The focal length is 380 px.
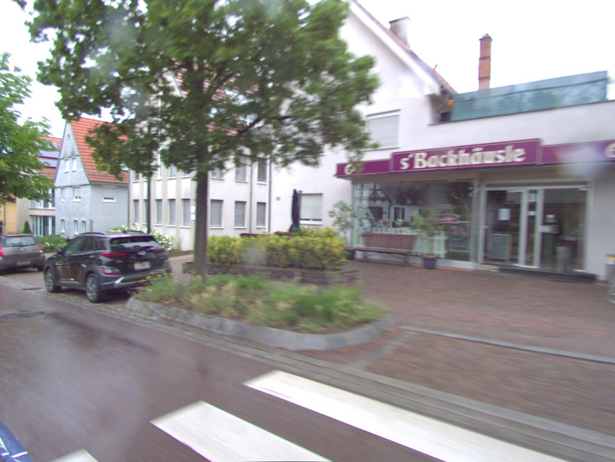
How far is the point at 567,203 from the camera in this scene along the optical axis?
14.5 meters

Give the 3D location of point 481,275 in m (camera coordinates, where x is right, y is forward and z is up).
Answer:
(4.47, 10.05, -1.11)

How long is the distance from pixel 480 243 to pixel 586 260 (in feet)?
10.7

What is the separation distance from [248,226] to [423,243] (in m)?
13.5

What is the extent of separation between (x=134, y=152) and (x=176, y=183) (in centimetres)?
1492

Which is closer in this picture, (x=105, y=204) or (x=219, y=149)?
(x=219, y=149)

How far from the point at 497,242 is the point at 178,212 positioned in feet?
52.9

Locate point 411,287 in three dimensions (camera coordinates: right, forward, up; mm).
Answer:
(2350, 8837, -1249)

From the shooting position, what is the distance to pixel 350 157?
7.66m

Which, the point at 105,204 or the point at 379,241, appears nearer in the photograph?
the point at 379,241

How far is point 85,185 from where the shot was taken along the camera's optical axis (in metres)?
29.2

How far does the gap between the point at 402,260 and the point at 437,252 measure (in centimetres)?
112

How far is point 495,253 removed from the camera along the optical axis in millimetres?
11879

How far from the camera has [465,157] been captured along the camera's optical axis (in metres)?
10.6

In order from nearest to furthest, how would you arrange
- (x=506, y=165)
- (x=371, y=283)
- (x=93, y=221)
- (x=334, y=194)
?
(x=371, y=283) → (x=506, y=165) → (x=334, y=194) → (x=93, y=221)

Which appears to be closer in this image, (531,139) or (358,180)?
(531,139)

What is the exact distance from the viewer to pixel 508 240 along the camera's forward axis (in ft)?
38.7

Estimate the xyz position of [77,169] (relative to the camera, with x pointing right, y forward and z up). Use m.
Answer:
(-18.63, 30.27, 4.83)

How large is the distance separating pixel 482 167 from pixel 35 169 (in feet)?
73.2

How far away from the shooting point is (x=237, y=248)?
1205cm

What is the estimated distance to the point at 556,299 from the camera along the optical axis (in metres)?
7.27

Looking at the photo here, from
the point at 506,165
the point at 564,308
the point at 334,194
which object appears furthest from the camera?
the point at 334,194

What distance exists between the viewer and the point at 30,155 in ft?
60.0
